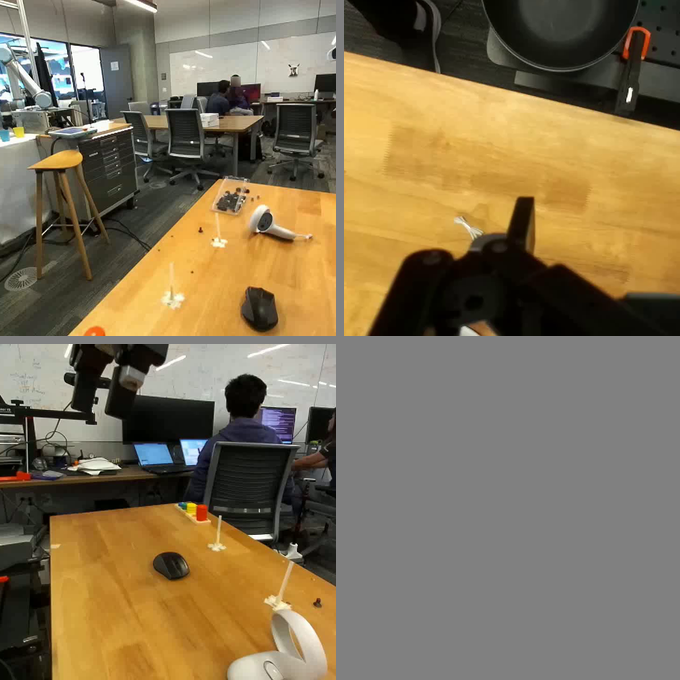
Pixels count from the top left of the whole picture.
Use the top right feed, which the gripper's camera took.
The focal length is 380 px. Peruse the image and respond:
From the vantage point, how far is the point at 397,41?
51.86 inches

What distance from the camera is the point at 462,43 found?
1.37 meters

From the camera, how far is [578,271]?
0.52 m

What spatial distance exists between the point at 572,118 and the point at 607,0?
19.3 cm

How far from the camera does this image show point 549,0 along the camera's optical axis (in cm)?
56.0

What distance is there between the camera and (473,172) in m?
0.52

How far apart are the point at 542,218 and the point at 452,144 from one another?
0.16 metres

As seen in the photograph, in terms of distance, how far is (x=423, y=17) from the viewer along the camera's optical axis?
51.22 inches

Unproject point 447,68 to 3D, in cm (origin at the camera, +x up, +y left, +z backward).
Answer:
(35.2, 22.2, -137.8)

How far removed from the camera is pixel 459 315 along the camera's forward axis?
0.12m

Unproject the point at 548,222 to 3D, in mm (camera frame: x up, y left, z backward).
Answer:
(-75, -50, -516)

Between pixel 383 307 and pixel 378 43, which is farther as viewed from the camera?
pixel 378 43

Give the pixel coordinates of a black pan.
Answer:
(561, 12)

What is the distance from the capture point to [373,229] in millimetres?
533

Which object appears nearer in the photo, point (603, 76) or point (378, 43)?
point (603, 76)

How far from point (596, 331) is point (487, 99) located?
1.484 feet

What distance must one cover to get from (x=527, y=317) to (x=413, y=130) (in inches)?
17.68

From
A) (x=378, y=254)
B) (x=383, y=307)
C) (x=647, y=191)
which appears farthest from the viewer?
(x=378, y=254)
